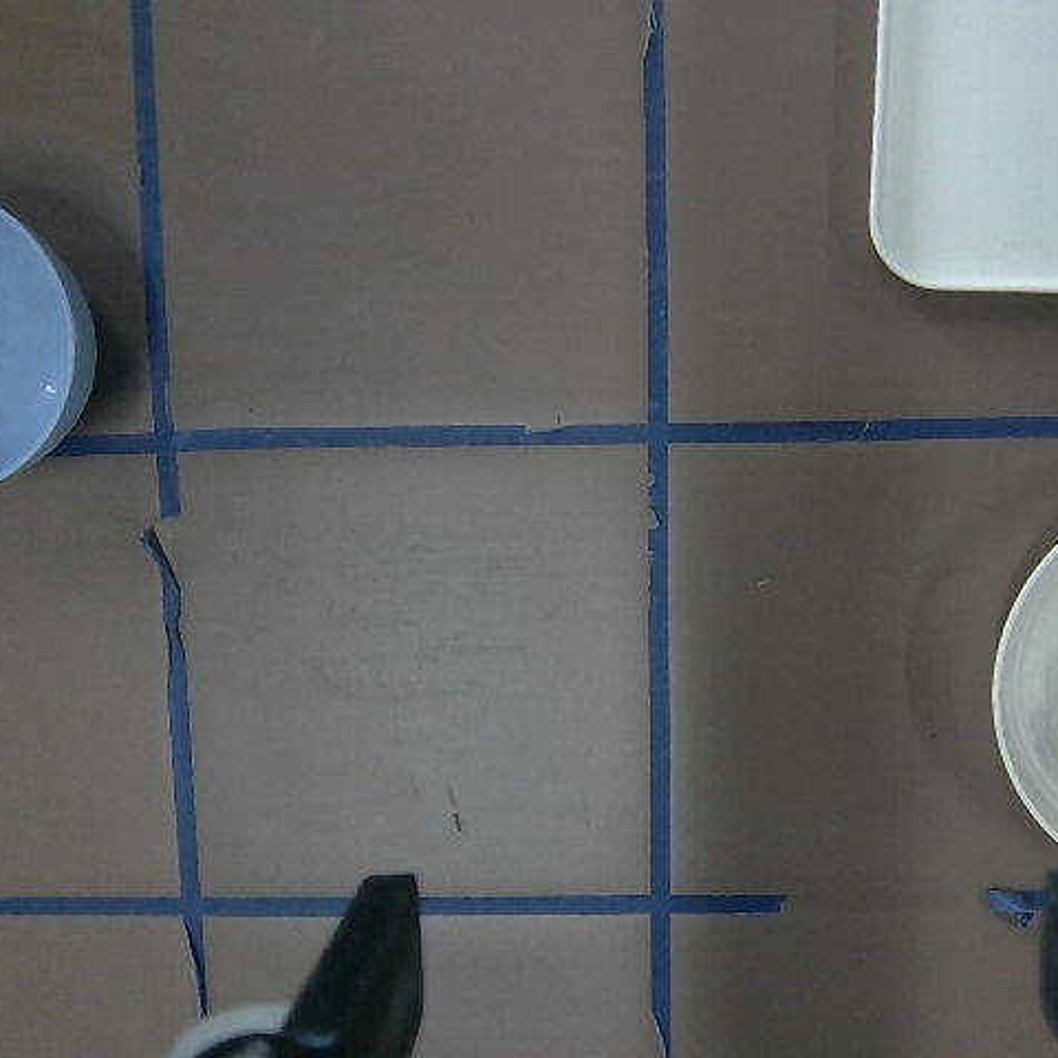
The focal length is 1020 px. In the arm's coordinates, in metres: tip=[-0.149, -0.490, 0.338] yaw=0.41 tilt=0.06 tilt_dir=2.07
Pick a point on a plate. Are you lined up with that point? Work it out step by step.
Plate: pixel (1043, 662)
Spot straight below the gripper: (678, 609)
Error right in the image ≈ 0.177 m
Error up in the image ≈ -0.029 m
Image right, in the arm's axes = (cos(yaw), sin(yaw)) = (cos(0.41), sin(0.41)) = (0.917, 0.399)
Image up, in the arm's axes = (-sin(yaw), cos(yaw)) = (-0.399, 0.917)
Move = error right × image right + error up × image up = 0.177 × (0.917, 0.399) + (-0.029) × (-0.399, 0.917) = (0.174, 0.044) m
Target = tip + move = (-0.149, -0.490) + (0.174, 0.044) = (0.025, -0.446) m
Length of the move = √(0.174² + 0.044²) = 0.179 m
Lined up (within 0.02 m)? 0.179 ≥ 0.02, so no
